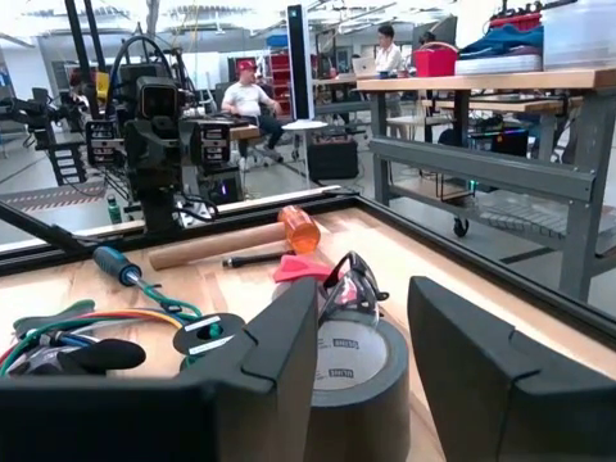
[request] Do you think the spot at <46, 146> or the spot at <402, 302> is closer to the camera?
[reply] spot at <402, 302>
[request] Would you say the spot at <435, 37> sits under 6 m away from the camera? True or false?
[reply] True.
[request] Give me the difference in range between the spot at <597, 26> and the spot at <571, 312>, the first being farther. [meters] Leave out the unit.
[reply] 0.66
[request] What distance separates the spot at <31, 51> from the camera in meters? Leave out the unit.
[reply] 4.79
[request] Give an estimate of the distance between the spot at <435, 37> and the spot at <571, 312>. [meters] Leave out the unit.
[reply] 4.35
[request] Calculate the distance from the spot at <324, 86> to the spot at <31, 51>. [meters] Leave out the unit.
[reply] 3.35
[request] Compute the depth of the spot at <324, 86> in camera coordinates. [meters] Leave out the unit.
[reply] 4.81
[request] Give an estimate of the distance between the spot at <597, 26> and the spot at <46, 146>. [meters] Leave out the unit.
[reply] 2.27
